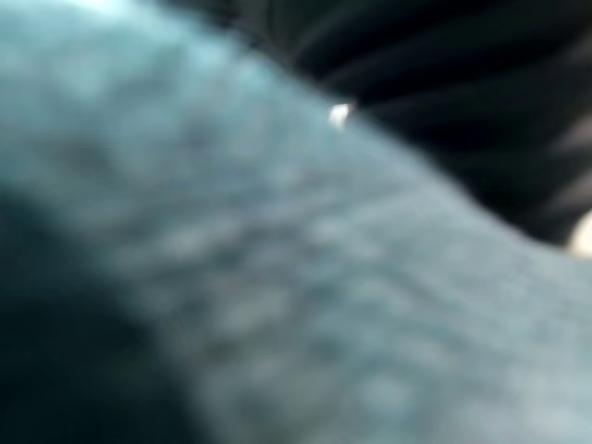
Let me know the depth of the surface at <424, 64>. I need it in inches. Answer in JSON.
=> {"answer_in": 3}
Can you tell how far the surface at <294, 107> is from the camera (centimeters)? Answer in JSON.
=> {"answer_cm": 4}
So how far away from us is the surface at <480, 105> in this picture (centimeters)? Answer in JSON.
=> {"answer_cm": 8}
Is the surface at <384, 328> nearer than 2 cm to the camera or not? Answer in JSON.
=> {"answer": false}
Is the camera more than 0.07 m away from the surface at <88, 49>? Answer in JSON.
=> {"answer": false}
